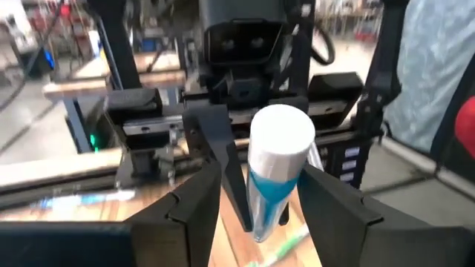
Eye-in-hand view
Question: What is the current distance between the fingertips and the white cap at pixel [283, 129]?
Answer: 0.035 m

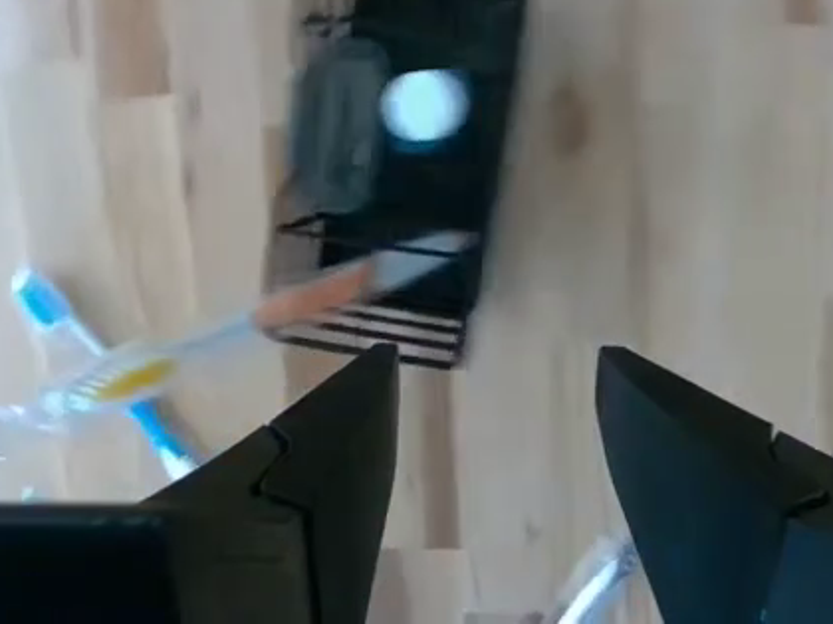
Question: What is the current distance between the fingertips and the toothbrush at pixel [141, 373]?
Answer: 0.120 m

